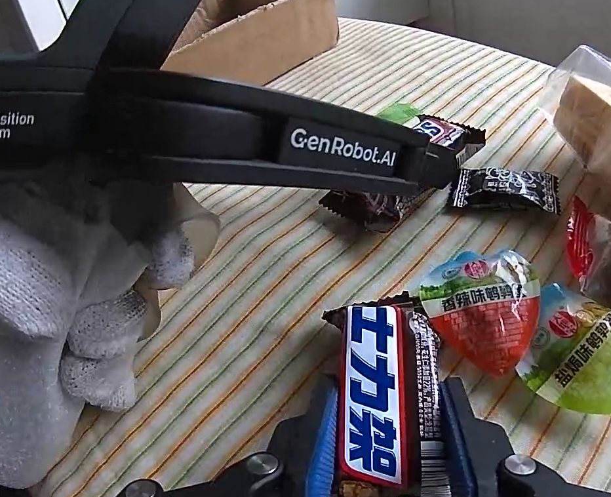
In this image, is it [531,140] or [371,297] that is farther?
[531,140]

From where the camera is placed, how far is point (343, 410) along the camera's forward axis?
0.099 meters

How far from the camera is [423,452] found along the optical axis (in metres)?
0.090

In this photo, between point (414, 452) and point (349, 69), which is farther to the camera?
point (349, 69)

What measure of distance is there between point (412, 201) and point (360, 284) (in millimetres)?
46

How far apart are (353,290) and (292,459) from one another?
0.279 ft

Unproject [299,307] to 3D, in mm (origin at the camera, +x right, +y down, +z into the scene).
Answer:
(-3, 23, 155)

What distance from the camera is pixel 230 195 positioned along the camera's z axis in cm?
21.2

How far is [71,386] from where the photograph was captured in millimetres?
110

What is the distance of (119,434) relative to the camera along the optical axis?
0.136 metres

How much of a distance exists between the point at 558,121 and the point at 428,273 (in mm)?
111

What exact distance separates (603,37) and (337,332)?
646 millimetres

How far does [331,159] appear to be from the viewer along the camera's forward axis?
0.085 meters

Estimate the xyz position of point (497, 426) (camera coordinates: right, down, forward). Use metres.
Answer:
(0.045, 0.042, 0.081)

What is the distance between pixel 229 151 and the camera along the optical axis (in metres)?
0.073

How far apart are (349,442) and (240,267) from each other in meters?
0.100

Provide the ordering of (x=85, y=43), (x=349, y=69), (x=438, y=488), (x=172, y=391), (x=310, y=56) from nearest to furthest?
(x=85, y=43) < (x=438, y=488) < (x=172, y=391) < (x=349, y=69) < (x=310, y=56)

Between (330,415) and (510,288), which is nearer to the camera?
(330,415)

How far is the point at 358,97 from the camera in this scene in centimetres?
25.4

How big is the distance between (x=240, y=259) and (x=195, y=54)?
0.487ft

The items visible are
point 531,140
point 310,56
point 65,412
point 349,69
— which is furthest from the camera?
point 310,56

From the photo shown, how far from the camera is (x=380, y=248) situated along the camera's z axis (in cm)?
16.7

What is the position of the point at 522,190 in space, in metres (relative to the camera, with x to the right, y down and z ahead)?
(0.094, -0.028, 0.159)
